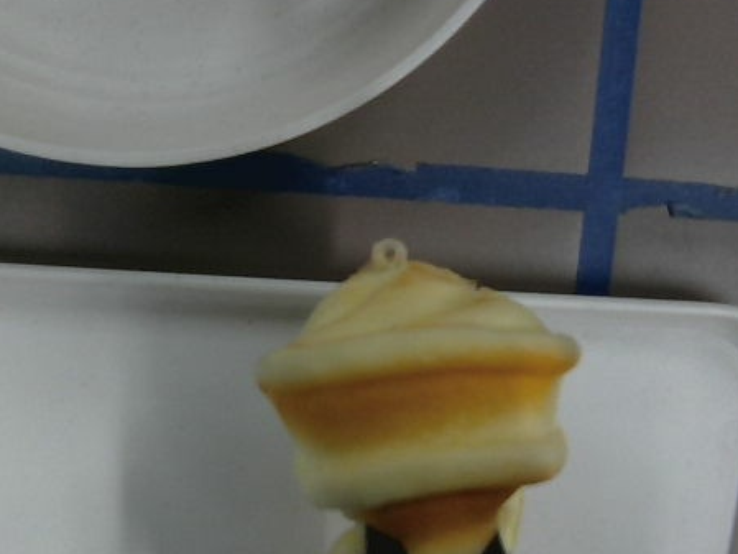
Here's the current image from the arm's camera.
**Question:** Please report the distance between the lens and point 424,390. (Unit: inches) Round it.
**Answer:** 5 in

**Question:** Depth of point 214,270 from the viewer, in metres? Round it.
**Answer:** 0.22 m

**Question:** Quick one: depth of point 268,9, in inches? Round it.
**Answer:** 8 in

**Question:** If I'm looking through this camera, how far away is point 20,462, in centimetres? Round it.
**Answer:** 22 cm

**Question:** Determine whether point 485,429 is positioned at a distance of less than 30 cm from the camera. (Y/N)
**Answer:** Y

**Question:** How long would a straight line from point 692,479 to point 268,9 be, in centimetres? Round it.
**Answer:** 19 cm

